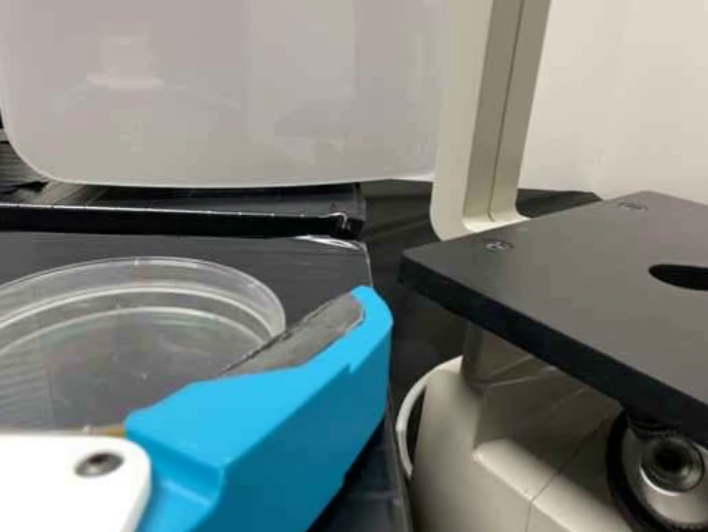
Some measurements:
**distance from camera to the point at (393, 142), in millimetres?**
445 mm

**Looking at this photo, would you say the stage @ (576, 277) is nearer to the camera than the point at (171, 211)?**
yes

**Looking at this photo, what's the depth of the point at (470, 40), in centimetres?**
29 cm

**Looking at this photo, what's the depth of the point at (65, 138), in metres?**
0.38 m

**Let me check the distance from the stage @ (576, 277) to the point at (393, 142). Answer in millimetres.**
237 mm

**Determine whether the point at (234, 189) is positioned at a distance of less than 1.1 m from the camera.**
yes

